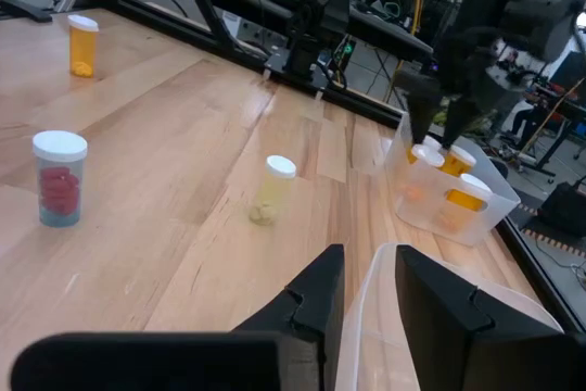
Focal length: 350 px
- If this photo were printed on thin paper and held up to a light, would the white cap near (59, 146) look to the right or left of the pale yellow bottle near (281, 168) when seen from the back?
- Right.
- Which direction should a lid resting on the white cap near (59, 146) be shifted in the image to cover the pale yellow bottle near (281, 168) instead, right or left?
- Right.
